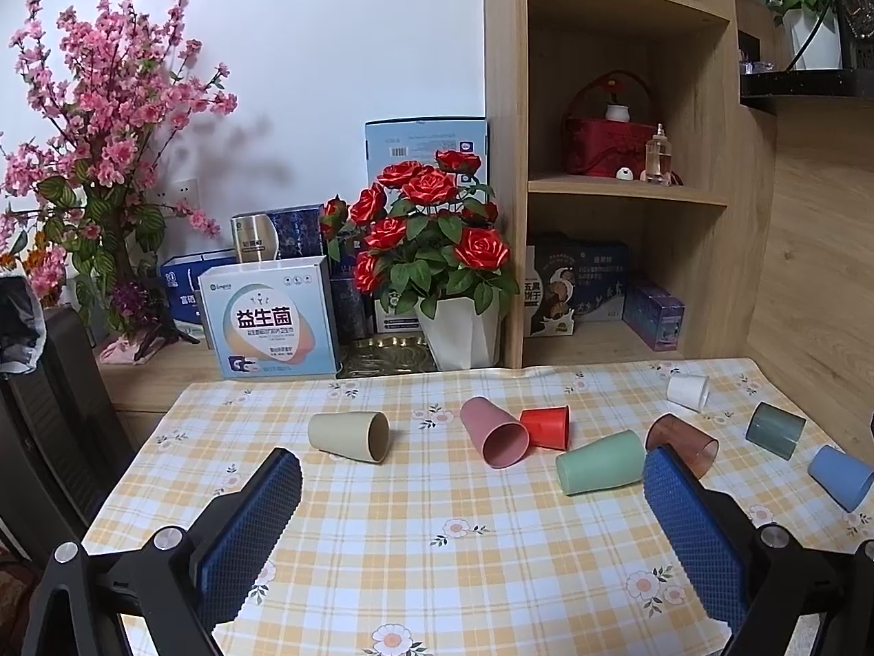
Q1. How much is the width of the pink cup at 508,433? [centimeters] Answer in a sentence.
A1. The pink cup at 508,433 is approximately 6.2cm in width.

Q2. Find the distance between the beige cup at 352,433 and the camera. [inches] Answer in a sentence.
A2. The estimated depth of the beige cup at 352,433 from the camera is 21.3in.

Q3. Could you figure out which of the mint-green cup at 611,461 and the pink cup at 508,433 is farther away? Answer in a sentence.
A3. In this photo, of the mint-green cup at 611,461 and the pink cup at 508,433, the more distant one is the pink cup.

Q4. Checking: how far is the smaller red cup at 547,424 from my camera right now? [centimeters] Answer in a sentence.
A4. The smaller red cup at 547,424 lies at roughly 57.3cm from the camera.

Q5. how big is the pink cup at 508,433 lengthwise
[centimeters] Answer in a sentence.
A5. Lengthwise, the pink cup at 508,433 comes in at around 11.4cm.

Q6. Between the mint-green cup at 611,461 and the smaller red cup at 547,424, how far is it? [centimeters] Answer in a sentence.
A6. The estimated distance from the mint-green cup at 611,461 to the smaller red cup at 547,424 is 11.4cm.

